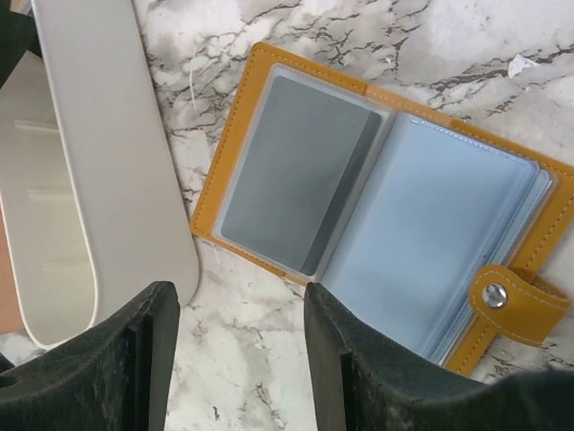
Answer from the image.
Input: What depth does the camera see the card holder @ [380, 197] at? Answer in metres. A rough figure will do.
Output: 0.23 m
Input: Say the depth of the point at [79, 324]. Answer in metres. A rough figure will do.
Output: 0.33 m
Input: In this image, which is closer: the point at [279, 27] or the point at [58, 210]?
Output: the point at [279, 27]
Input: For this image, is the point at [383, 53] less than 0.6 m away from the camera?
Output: yes
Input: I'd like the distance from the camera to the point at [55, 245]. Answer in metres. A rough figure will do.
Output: 0.34 m
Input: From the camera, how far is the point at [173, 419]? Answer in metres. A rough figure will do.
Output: 0.33 m
